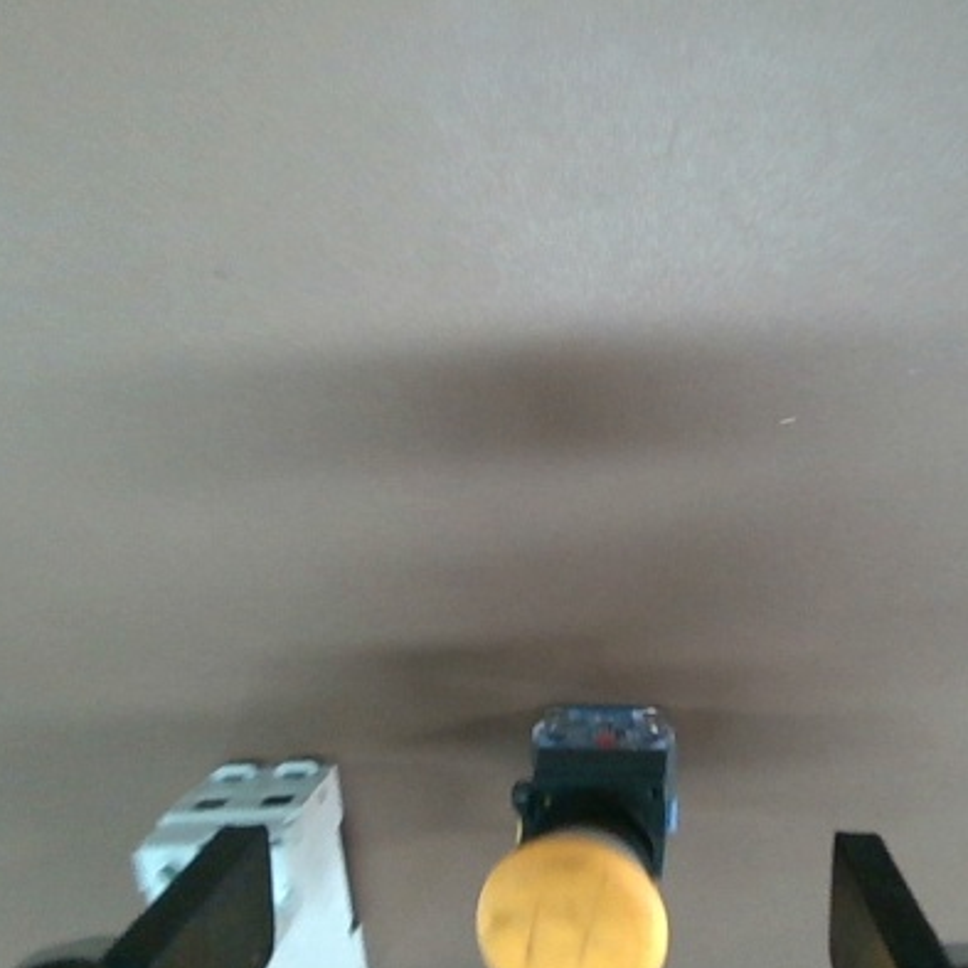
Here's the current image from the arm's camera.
Straight-line range from the fingertips to the yellow button @ (572, 917): 3.0 cm.
